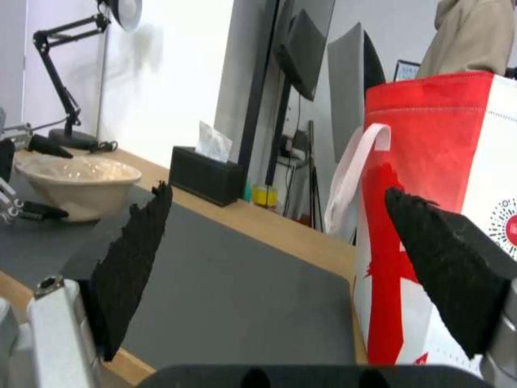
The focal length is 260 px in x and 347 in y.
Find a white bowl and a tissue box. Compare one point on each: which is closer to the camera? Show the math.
White bowl: pixel (86, 186), depth ≈ 46.3 cm
Tissue box: pixel (207, 178), depth ≈ 87.5 cm
Compare the depths: 46.3 < 87.5
Closer: white bowl
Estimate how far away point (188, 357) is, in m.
0.315
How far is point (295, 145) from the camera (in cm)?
266.3
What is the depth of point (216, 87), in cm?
93.2
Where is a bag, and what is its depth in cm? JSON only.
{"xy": [437, 140], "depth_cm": 24.4}
